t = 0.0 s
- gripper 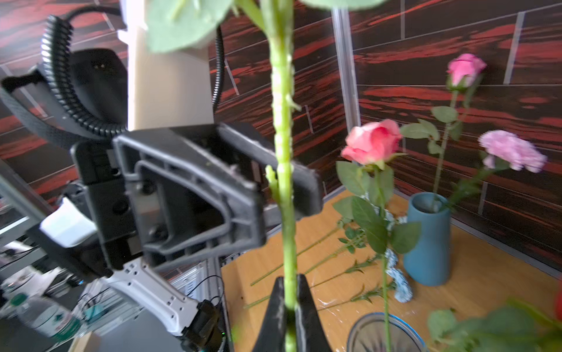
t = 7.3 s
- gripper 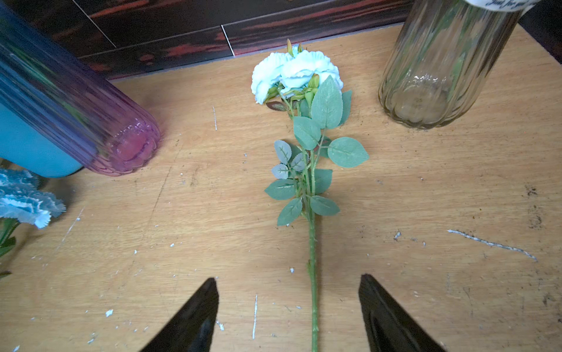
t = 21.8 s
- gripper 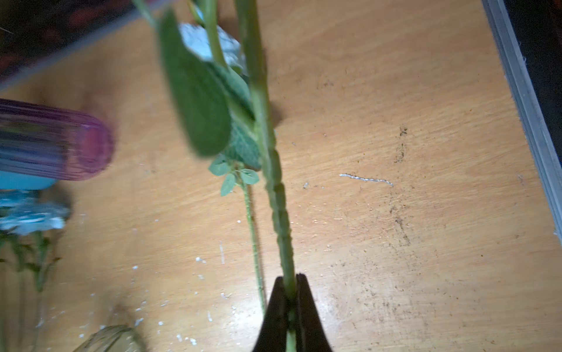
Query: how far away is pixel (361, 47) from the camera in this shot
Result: 0.252 m
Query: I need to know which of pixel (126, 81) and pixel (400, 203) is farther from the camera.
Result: Pixel (126, 81)
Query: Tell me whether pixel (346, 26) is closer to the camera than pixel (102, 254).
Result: Yep
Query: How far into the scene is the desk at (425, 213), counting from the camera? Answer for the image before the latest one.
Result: 0.196 m
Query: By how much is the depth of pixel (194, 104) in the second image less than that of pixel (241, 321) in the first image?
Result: 0.223 m
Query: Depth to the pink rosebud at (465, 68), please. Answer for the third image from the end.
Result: 0.370 m
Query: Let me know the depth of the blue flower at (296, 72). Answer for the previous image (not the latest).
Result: 0.228 m
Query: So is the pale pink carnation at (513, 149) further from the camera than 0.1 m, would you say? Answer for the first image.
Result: Yep
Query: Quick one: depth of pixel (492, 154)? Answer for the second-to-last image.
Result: 0.211 m
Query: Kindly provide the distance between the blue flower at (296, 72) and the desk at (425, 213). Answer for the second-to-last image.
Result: 0.196 m
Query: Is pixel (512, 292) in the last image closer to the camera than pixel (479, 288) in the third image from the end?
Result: Yep
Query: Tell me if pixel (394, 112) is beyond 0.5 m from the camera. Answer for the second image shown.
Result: Nope
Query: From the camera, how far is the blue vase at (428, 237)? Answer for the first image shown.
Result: 0.432 m
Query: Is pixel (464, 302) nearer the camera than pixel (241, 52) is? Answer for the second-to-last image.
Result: Yep
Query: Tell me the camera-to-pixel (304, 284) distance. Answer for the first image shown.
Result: 0.080 m
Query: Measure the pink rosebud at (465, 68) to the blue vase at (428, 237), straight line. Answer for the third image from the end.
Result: 0.322 m
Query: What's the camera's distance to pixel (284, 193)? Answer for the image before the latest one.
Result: 0.225 m
